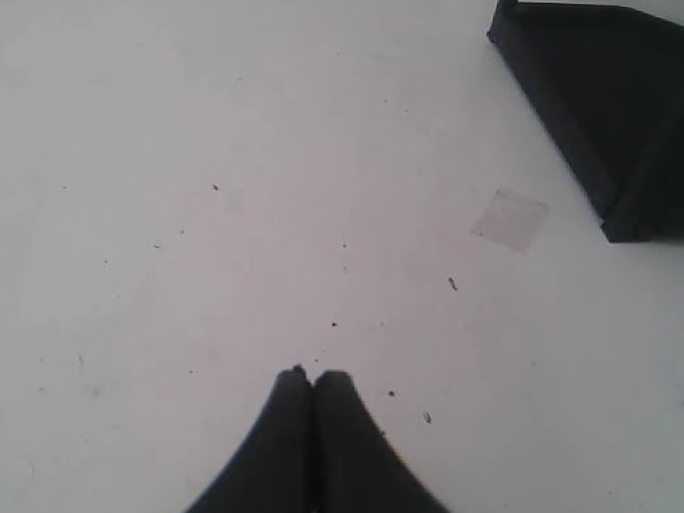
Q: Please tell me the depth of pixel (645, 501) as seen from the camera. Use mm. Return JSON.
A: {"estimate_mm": 268}
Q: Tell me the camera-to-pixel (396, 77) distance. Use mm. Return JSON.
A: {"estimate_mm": 495}
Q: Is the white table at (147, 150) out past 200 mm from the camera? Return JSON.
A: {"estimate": true}
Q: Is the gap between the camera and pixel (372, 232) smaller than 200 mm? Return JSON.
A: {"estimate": false}
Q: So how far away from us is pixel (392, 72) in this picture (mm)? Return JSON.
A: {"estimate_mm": 500}
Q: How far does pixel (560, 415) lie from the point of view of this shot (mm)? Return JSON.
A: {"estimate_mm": 292}
